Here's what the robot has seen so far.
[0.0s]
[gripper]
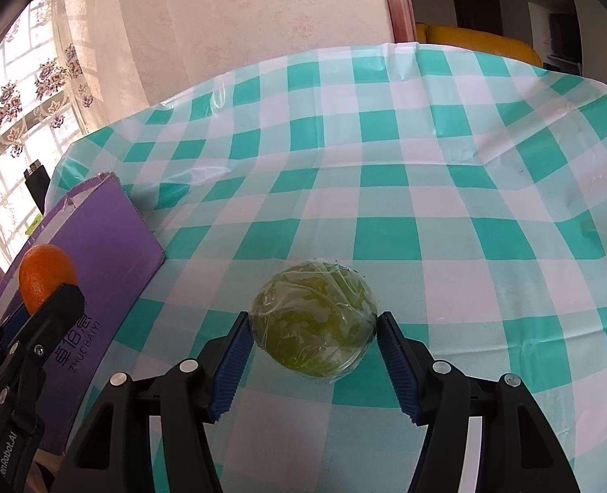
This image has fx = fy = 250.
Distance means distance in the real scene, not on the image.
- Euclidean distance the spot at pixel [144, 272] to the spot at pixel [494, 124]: 49.9 centimetres
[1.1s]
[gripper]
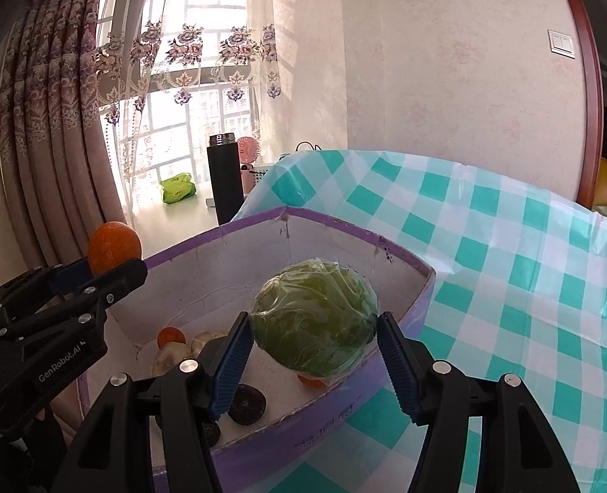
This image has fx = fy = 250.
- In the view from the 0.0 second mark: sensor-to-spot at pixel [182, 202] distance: 37.0 centimetres
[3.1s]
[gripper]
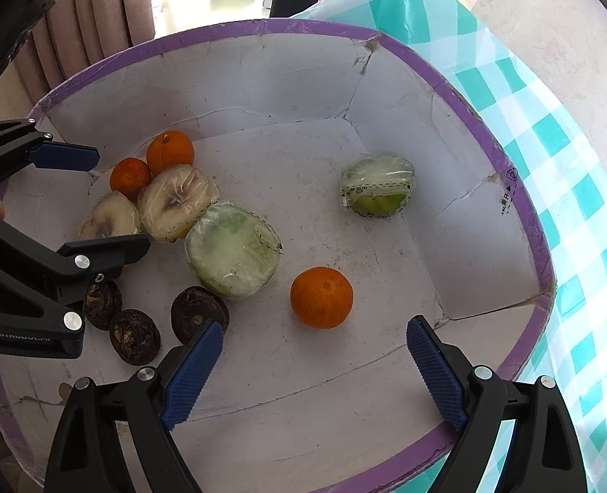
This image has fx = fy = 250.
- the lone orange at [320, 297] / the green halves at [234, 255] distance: 6.0 centimetres
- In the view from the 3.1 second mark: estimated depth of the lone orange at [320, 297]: 15.4 centimetres
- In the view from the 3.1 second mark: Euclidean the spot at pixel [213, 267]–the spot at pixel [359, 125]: 20.6 centimetres
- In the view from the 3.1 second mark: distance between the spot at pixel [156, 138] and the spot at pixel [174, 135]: 1.8 centimetres
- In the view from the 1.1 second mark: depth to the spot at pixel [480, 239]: 38.6 centimetres
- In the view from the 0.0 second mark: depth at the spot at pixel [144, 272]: 23.7 centimetres
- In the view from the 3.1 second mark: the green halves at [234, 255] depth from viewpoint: 15.5 centimetres
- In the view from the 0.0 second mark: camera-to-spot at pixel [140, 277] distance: 23.2 centimetres
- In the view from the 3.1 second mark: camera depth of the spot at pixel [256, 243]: 16.4 centimetres
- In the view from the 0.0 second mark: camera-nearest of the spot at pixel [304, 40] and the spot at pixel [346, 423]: the spot at pixel [346, 423]
